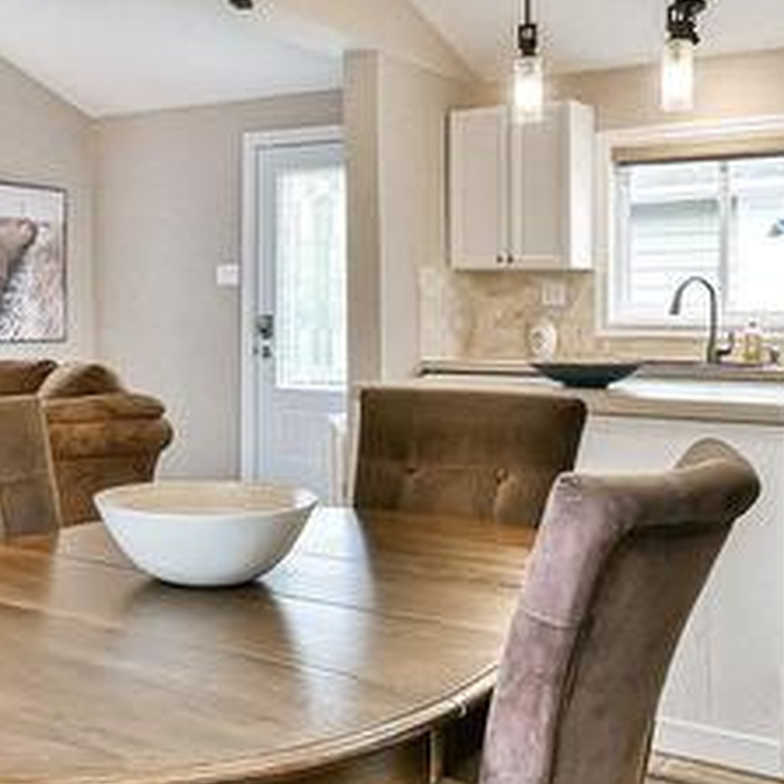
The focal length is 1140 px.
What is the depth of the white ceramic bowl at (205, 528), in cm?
167.7
